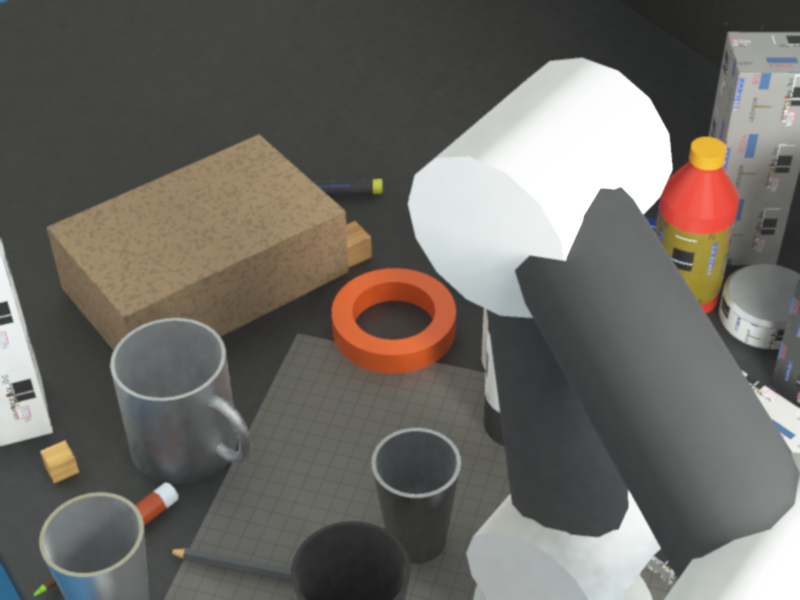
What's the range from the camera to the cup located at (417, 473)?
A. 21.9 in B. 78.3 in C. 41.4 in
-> C. 41.4 in
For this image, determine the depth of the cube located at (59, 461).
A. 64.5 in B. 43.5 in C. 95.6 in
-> B. 43.5 in
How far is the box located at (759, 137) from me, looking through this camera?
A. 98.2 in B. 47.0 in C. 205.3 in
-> B. 47.0 in
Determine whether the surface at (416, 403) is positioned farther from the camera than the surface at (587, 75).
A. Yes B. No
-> A. Yes
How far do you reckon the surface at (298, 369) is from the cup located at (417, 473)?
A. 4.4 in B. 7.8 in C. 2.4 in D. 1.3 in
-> B. 7.8 in
